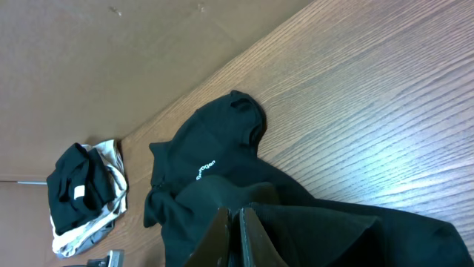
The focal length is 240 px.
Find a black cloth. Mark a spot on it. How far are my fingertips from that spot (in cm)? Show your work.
Where the fingertips would meet: pixel (234, 220), depth ≈ 9.5 cm
Black cloth: pixel (81, 170), depth ≈ 62.3 cm
Forward = object depth − fingertip depth = 62.3 − 9.5 = 52.8 cm
Right of the fingertips ≈ -40.0 cm
Down from the fingertips ≈ 6.4 cm
Straight-line distance = √(forward² + right² + down²) = √(52.8² + (-40.0)² + 6.4²) = 66.5 cm
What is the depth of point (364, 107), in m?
0.37
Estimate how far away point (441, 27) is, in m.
0.34
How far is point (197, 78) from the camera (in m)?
0.61
